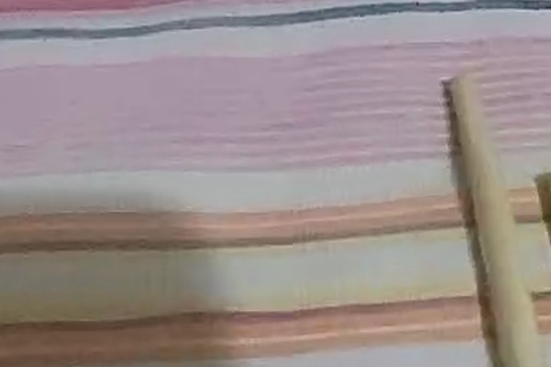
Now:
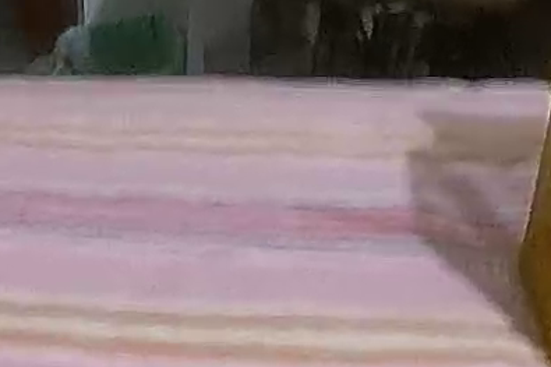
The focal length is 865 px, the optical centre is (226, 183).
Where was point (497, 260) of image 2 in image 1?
out of view
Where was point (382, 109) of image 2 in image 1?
out of view
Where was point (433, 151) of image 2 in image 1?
out of view
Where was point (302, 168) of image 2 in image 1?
out of view
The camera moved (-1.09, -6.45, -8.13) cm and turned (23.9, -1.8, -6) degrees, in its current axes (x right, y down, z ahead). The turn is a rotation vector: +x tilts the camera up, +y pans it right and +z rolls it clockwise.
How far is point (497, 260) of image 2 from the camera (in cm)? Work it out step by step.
In image 1: out of view, so can't triangulate
Depth ≈ 35.9 cm
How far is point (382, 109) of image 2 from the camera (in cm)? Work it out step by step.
In image 1: out of view, so can't triangulate
Depth ≈ 47.3 cm
